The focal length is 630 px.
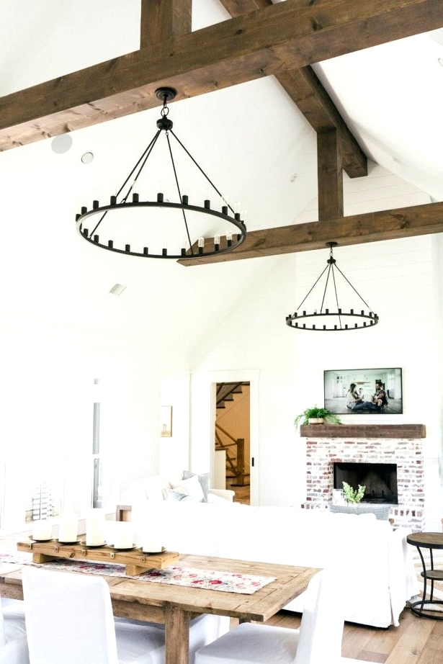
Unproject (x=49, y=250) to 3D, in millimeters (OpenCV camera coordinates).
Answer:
(-1845, -868, 6758)

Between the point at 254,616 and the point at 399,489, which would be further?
the point at 399,489

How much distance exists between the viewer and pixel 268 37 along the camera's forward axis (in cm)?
310

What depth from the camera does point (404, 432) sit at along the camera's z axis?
8664 mm

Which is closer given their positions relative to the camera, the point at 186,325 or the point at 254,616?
the point at 254,616

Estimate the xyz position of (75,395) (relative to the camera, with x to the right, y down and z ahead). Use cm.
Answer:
(-190, 83, 824)

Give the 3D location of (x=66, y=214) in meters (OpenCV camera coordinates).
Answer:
(-1.59, -1.20, 6.46)

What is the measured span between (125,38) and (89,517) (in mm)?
4012

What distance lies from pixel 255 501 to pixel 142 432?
221 centimetres

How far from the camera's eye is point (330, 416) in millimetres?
9312

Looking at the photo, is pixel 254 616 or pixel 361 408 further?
pixel 361 408

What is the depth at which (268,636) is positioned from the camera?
2.97m

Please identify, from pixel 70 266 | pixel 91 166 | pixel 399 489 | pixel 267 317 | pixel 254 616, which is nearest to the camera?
pixel 254 616

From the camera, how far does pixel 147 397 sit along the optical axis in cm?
967

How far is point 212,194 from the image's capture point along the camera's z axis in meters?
8.05

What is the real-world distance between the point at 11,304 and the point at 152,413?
3.33 m

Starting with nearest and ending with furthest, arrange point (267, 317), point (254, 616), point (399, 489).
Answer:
point (254, 616) → point (399, 489) → point (267, 317)

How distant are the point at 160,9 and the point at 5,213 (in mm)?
3061

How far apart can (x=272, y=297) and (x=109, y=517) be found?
4345 millimetres

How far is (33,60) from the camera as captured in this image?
16.0 feet

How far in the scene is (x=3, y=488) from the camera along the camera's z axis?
7172 millimetres

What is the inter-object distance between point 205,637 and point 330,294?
7094 mm

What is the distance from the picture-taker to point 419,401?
8.87m
